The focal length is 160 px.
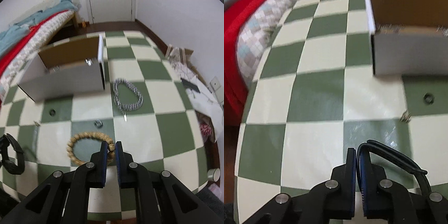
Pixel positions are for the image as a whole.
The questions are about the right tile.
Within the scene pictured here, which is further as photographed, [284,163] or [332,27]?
[332,27]

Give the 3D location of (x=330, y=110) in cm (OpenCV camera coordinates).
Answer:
(-0.7, -0.1, 19.7)

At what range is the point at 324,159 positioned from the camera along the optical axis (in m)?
0.17

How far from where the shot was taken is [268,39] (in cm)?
34.2

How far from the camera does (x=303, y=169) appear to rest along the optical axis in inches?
6.80

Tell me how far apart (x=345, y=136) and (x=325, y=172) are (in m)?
0.05

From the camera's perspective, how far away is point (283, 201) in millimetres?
67

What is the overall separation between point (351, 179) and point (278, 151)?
0.432ft

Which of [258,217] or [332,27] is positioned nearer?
[258,217]

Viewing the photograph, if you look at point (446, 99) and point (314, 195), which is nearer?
point (314, 195)

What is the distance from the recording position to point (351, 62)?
223 millimetres

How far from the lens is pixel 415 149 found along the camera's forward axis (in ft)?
0.51

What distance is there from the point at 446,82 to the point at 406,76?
5.8cm

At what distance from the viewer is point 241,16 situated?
0.33 metres

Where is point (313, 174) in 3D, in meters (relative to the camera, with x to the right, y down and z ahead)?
(-0.026, 0.069, 0.168)

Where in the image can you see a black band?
(397, 160)

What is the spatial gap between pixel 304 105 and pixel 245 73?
234 mm

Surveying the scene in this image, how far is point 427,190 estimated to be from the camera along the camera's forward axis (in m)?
0.10
